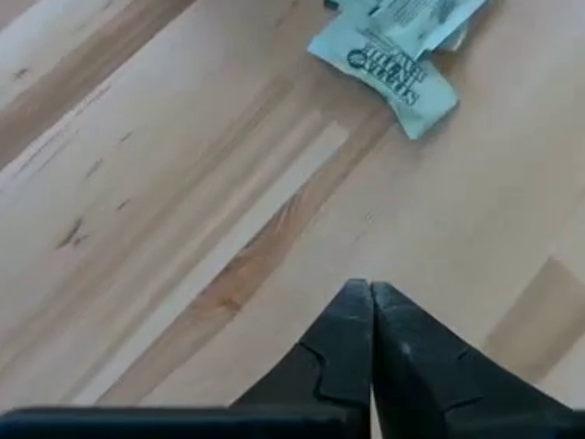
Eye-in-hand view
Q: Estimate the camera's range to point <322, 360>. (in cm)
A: 7.0 cm
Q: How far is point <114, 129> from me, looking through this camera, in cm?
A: 20.5 cm
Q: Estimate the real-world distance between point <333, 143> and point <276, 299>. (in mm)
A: 67 mm
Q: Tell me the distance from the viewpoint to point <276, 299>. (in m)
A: 0.193 m
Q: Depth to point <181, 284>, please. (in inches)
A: 7.6 in
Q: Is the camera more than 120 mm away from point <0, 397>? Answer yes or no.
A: yes
